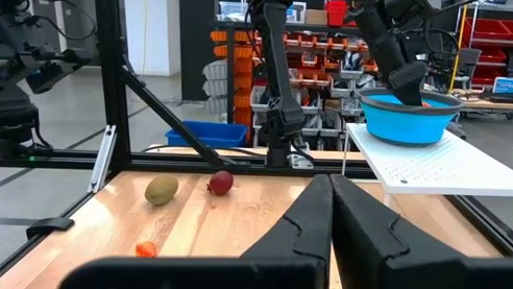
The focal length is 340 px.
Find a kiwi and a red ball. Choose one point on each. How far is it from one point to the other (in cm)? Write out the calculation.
Kiwi: pixel (162, 187), depth: about 62.8 cm
Red ball: pixel (220, 185), depth: about 66.9 cm
Offset in the image plane: about 10.0 cm
Depth offset = 66.9 - 62.8 = 4.1 cm
Total distance = sqrt(offset in the image plane^2 + depth offset^2) = sqrt(10.0^2 + 4.1^2) = 10.8 cm
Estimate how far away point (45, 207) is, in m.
2.11
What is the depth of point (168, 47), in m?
5.07
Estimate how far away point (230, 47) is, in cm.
259.3
